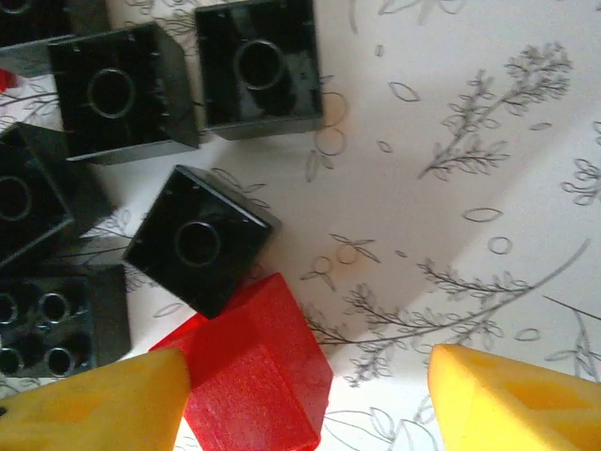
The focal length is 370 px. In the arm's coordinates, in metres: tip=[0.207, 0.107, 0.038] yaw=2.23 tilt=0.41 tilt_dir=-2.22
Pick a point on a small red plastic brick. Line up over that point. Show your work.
Small red plastic brick: pixel (261, 375)
Spot straight below the gripper: (314, 338)
Error right in the picture ~ -0.012 m
Error up in the picture ~ -0.002 m
Picture right, in the arm's axes = (cos(yaw), sin(yaw)) = (cos(2.23), sin(2.23)) = (-0.612, 0.790)
Picture up, in the arm's axes = (-sin(yaw), cos(yaw)) = (-0.790, -0.612)
Move = error right * picture right + error up * picture up = -0.012 * (-0.612, 0.790) + (-0.002) * (-0.790, -0.612) = (0.009, -0.008) m
New position = tip + move = (0.207, 0.107) + (0.009, -0.008) = (0.216, 0.099) m
Distance to move = sqrt(0.009**2 + (-0.008)**2) = 0.012 m
Already lined up (within 0.02 m)? 0.012 < 0.02, so yes
